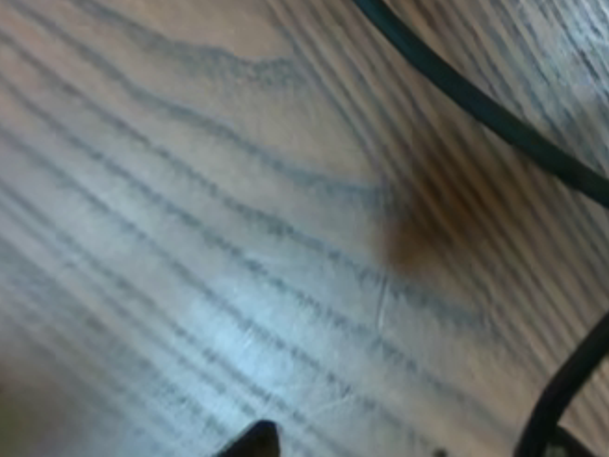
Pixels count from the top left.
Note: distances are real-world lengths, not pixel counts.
Between point x=340, y=283 and point x=91, y=379, the distance is 7 cm.
Point x=556, y=262 and point x=2, y=34 are 12 cm apart.
As the crow flies, point x=394, y=404 to point x=292, y=134 is 6 cm.
The distance from the camera to point x=292, y=134 comes out to 12 cm.
The camera is separated from point x=2, y=34 by 13 cm.
